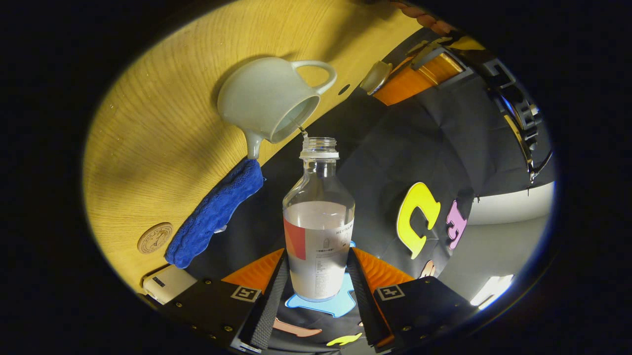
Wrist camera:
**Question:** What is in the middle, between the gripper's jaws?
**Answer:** It is a clear bottle with a red and white label.

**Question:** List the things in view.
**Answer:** Bottle, grey pot with handle, blue textured object, colourful letters, gripper, wooden surface

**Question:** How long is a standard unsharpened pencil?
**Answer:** About 19 cm

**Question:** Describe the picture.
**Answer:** A fisheye view shows a gripper at a clear, open bottle beside a grey pot with a handle and spout, with colourful letters on a dark surface.

**Question:** What distance is the open teapot located at (264, 100) from the camera at? Roughly is fine. Don't use digits.
**Answer:** Nine centimetres

